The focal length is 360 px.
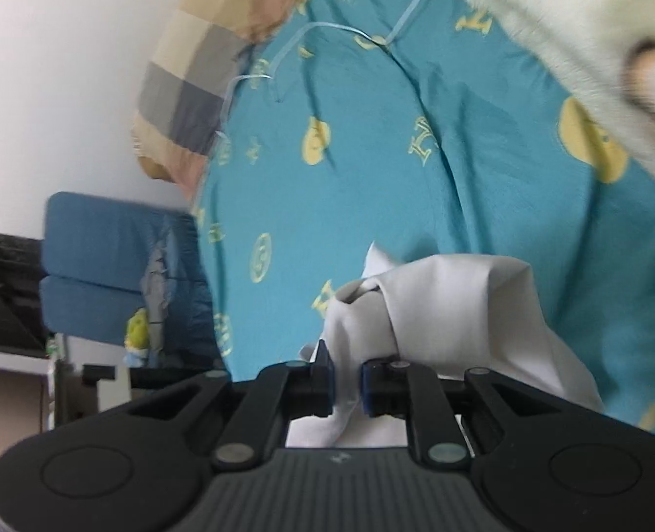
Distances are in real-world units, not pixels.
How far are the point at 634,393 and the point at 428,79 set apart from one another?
0.335 metres

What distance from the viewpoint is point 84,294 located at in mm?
1277

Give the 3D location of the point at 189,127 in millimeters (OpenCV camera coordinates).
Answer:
(-374, -370, 876)

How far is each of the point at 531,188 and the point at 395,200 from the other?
0.444 ft

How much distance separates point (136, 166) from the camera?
3.847 ft

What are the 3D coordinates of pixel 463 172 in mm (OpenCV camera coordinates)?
(110, -76, 276)

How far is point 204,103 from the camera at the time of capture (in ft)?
2.746

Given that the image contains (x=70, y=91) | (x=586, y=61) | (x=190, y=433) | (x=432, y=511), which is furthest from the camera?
(x=70, y=91)

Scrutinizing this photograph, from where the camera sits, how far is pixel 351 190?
0.396 metres

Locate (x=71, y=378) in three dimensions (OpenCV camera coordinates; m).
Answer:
(-0.688, 0.301, 0.761)

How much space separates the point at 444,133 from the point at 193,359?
1147mm

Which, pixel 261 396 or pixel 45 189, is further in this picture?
pixel 45 189

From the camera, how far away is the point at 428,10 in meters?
0.329

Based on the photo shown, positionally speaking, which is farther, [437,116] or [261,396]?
[437,116]

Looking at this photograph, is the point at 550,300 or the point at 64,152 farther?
the point at 64,152

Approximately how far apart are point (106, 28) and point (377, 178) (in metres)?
1.101

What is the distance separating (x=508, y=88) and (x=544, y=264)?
15.9 cm

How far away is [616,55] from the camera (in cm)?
9.4

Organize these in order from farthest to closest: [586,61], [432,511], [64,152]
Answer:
[64,152]
[586,61]
[432,511]

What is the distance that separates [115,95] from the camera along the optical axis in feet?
3.190

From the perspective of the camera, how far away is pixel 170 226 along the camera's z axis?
122.2 cm

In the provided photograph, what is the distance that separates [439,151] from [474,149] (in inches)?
1.28

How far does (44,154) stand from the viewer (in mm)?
980
